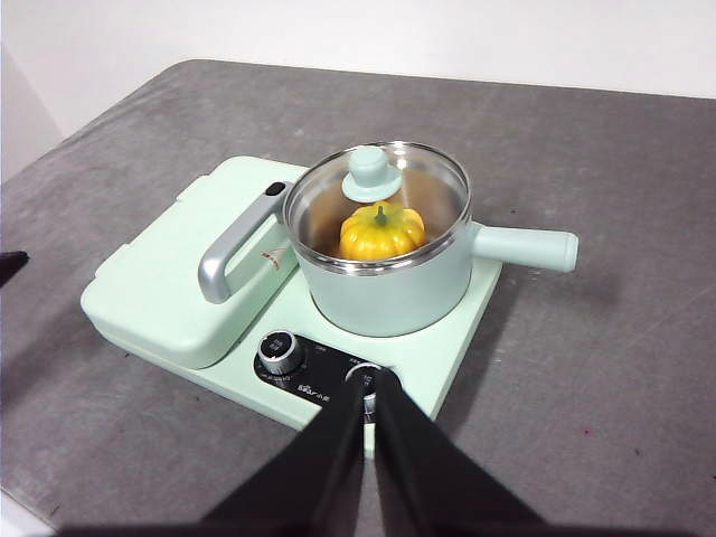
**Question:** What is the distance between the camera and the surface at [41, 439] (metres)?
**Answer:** 0.486

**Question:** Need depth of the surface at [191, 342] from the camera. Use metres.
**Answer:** 0.426

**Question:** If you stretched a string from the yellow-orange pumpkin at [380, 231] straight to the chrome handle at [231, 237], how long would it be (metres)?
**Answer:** 0.134

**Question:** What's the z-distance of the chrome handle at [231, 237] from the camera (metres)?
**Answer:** 0.452

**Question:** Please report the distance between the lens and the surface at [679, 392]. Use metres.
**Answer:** 0.417

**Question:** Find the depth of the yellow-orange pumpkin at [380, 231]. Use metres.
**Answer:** 0.455

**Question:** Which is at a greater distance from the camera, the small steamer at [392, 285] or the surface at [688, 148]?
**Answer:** surface at [688, 148]

